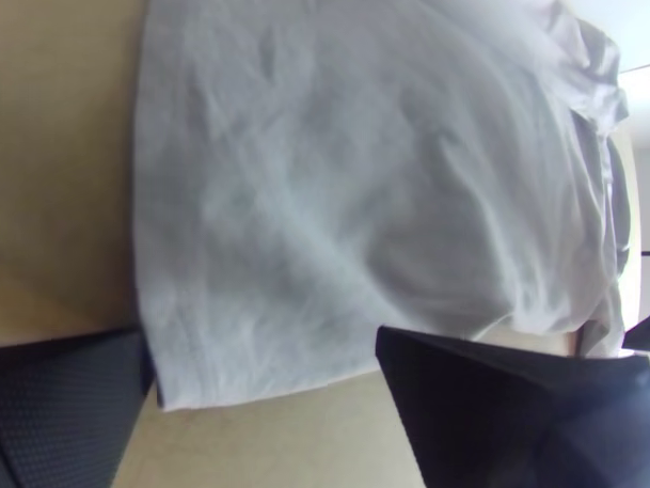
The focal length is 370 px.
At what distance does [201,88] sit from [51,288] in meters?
0.088

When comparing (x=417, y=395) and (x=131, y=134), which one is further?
(x=131, y=134)

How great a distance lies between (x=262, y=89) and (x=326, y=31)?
0.049m

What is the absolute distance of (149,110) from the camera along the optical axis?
0.110m

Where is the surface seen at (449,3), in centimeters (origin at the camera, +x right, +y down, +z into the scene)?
(9.0, -15.8, 19.9)

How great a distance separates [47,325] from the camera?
0.091 metres

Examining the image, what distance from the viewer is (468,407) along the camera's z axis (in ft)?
0.220

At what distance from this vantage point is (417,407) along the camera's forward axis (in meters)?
0.086

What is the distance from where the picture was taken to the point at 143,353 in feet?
0.292

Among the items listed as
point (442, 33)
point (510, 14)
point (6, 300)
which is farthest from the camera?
point (510, 14)

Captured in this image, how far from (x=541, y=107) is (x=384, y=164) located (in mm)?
195

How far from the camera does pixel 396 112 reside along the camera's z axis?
0.558ft

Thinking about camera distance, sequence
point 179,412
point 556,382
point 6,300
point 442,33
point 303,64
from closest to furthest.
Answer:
point 556,382
point 6,300
point 179,412
point 303,64
point 442,33

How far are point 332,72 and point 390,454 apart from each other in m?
0.188

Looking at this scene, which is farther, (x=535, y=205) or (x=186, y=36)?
(x=535, y=205)

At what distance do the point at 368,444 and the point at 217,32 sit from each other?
0.640 feet

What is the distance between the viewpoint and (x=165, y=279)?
0.355ft

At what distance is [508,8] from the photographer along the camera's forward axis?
0.768 feet

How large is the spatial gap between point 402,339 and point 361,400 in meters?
0.078

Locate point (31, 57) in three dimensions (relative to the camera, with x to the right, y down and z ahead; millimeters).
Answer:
(-99, -67, 86)

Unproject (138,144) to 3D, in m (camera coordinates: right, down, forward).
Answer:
(-0.061, -0.034, 0.108)

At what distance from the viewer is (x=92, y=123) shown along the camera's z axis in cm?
10.0

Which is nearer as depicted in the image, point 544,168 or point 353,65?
point 353,65
